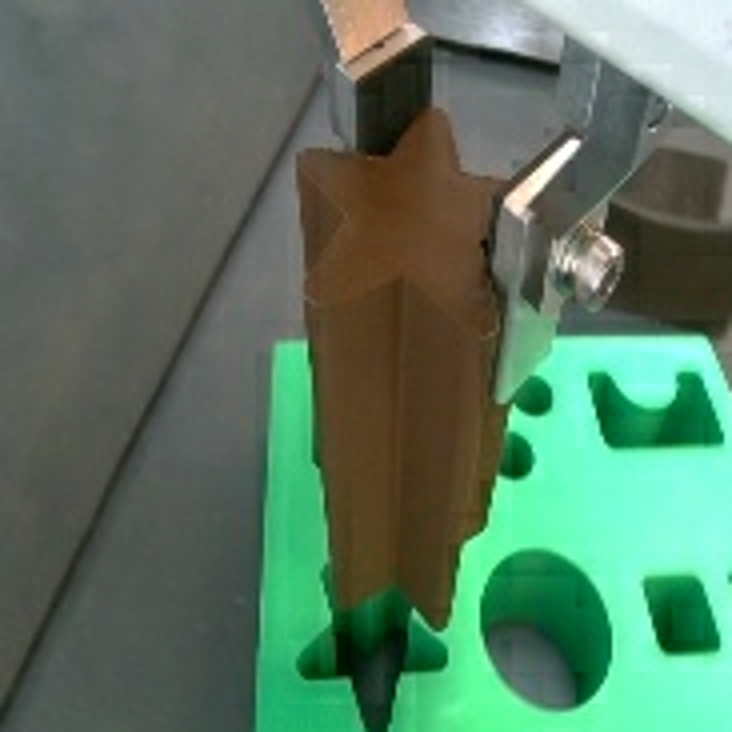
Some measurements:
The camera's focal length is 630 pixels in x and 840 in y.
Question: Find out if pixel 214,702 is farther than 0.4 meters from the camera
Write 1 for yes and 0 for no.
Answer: 0

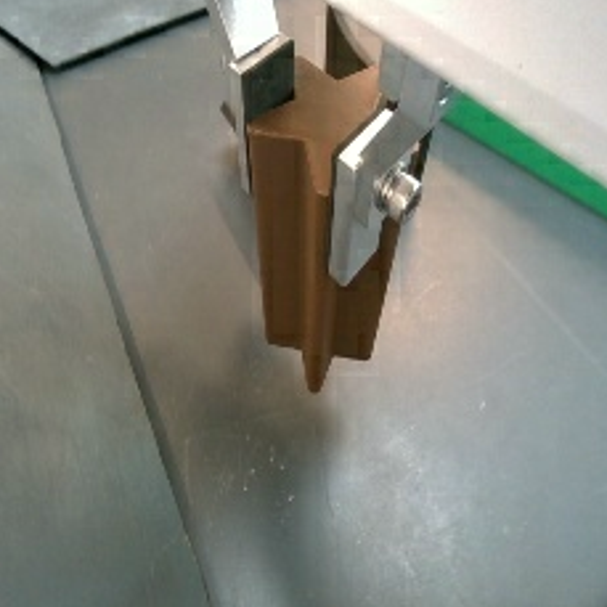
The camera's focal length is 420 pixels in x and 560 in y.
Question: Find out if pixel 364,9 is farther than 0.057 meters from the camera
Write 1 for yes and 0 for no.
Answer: 1

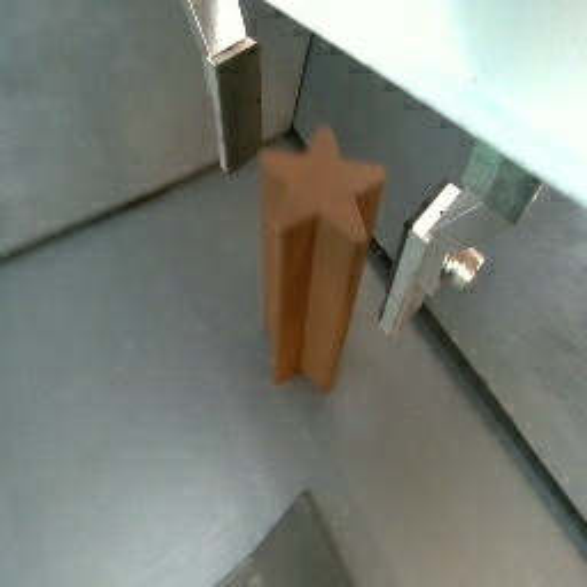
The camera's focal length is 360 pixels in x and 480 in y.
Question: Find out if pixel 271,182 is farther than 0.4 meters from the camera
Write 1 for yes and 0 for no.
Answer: 0

